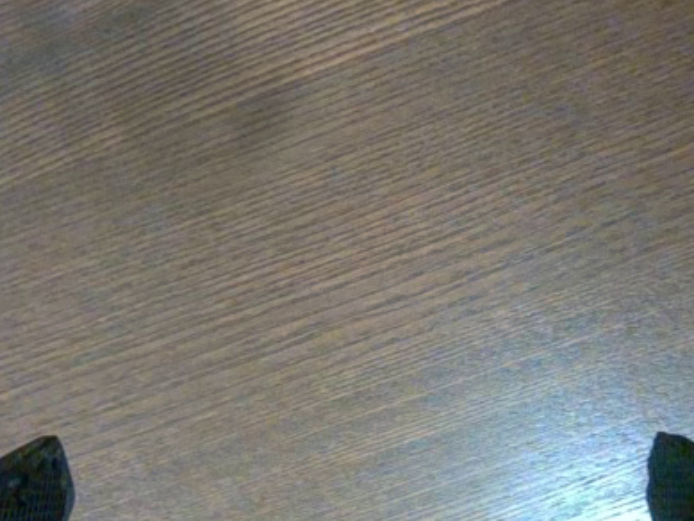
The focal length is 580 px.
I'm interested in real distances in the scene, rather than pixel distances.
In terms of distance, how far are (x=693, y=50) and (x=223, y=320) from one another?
7.80 inches

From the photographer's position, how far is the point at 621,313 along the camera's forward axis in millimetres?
212

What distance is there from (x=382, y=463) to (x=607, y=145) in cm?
14.3

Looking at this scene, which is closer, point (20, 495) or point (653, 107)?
point (20, 495)

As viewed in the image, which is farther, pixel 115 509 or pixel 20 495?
pixel 115 509

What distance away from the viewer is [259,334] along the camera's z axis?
0.21 meters

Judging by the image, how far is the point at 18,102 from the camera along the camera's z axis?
0.21 metres

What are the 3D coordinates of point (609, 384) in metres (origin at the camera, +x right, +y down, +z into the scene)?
(0.097, 0.046, 0.212)

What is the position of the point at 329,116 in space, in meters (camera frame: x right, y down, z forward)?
(-0.006, -0.053, 0.212)

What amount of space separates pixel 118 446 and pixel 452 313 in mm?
134

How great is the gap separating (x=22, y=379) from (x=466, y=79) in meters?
0.20

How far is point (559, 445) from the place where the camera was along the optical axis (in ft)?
0.70

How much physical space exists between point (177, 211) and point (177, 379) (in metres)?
0.06

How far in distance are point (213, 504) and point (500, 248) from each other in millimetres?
143

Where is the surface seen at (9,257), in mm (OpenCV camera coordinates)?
(-126, -1, 215)

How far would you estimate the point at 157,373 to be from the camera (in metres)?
0.21

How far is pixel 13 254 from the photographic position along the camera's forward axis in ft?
0.70

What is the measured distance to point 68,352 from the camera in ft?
0.71

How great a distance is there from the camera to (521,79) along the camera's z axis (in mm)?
210

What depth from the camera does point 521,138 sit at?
8.30 inches
